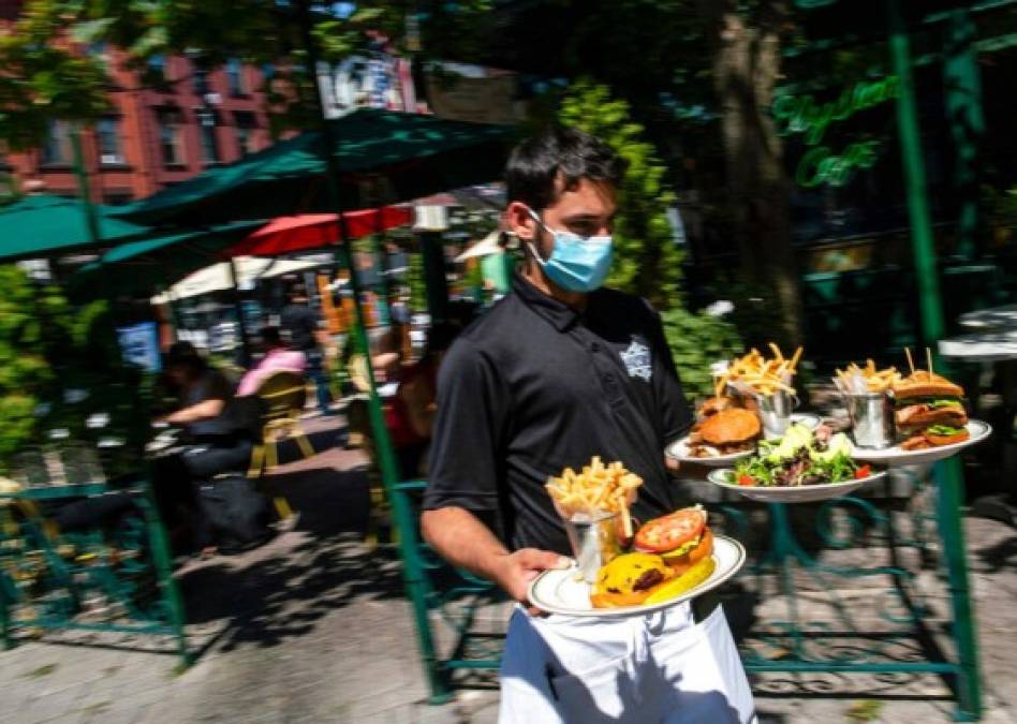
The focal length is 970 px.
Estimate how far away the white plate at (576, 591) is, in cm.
178.7
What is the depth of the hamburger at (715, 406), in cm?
260.2
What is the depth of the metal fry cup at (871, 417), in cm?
241.2
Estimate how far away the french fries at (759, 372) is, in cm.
249.8
